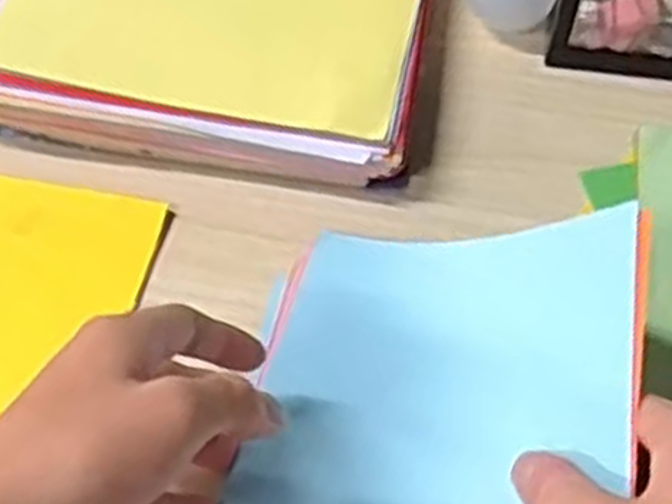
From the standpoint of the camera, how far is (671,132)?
556mm

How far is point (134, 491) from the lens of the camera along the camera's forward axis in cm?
31.4

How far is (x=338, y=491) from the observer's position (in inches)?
17.20

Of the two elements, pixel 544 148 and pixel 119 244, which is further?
pixel 544 148

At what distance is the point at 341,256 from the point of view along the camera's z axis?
0.496 metres

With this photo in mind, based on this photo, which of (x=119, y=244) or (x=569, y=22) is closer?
(x=119, y=244)

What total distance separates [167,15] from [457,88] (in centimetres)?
15.9

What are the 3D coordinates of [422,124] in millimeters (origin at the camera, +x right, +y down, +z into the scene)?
(44, -66, 563)

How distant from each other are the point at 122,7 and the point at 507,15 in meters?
0.205

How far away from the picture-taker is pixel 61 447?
1.012ft

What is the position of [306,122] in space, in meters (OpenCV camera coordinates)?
(-0.015, -0.063, 0.519)

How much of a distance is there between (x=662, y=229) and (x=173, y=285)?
0.775 feet

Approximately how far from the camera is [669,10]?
1.881 feet

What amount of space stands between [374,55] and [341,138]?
5.6 cm

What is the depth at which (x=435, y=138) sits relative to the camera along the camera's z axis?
1.828 ft

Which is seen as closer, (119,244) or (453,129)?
(119,244)

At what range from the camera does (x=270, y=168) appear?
53.4 cm

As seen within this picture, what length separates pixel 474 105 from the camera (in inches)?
22.46

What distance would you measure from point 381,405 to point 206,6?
0.236 meters

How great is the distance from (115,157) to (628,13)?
0.278m

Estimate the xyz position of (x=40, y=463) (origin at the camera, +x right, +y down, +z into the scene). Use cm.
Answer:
(-8.7, 6.2, 30.3)
